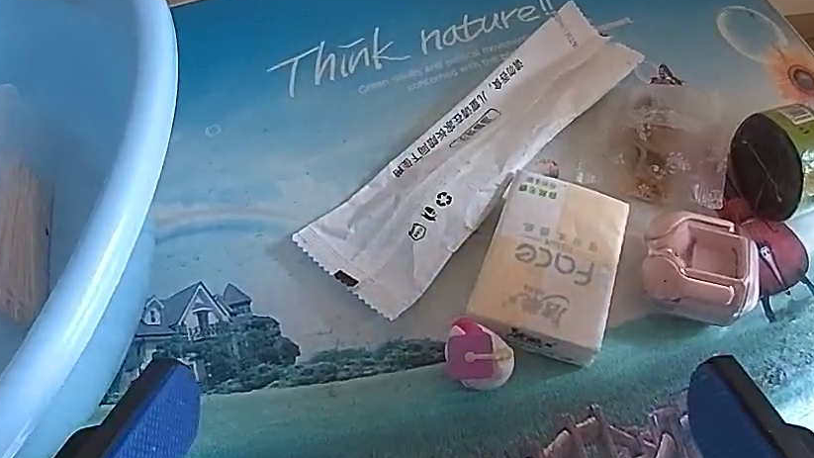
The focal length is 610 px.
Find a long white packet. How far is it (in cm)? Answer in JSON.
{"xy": [386, 243], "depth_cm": 22.2}
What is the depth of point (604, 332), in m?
0.197
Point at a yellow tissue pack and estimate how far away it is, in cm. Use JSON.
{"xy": [545, 284], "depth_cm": 20.4}
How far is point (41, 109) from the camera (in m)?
0.242
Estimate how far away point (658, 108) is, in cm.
25.7
